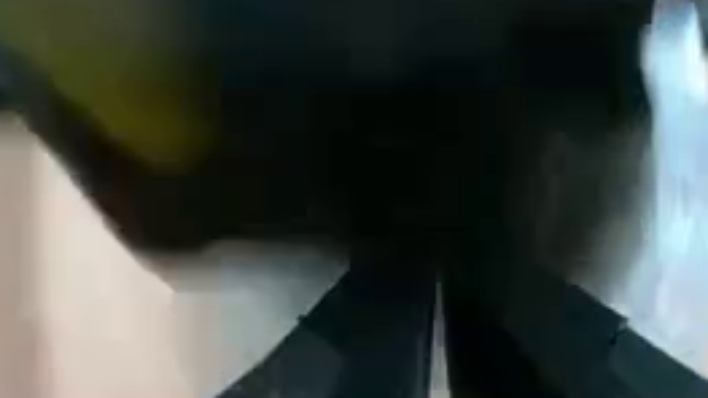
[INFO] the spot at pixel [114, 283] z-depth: 322 mm
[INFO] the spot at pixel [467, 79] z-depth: 88 mm
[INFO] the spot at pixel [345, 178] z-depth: 98 mm
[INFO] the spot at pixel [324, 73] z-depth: 88 mm
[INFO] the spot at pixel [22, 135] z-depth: 389 mm
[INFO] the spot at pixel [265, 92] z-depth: 90 mm
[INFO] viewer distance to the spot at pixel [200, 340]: 299 mm
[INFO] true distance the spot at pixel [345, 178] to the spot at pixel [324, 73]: 14 mm
